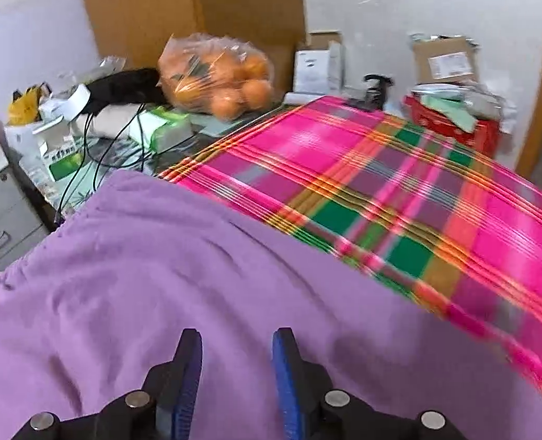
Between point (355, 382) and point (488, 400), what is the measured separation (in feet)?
0.311

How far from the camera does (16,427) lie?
134mm

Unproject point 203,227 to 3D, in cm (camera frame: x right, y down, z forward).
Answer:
(-5.6, 0.6, 26.2)

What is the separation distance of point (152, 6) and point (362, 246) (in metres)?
1.083

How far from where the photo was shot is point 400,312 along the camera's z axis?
0.192 m

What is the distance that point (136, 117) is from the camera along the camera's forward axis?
0.665m

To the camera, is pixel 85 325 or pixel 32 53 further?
pixel 32 53

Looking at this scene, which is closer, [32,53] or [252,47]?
[252,47]

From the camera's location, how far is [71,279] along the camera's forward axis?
0.225m

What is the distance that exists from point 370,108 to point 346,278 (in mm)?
342

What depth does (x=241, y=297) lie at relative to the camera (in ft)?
0.709

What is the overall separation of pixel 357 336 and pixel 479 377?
0.294 feet

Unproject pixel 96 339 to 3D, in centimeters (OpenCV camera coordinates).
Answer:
(-12.1, 8.2, 18.9)

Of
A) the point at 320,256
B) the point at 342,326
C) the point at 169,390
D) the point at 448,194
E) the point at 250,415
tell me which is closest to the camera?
the point at 169,390

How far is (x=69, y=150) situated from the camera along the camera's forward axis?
60.8 cm

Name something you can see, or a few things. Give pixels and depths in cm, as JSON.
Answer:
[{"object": "purple garment", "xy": [189, 284], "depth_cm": 22.5}, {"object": "plaid cloth", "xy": [425, 189], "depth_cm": 30.6}]

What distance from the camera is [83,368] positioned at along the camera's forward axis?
0.552ft

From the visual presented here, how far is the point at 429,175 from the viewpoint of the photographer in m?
0.324
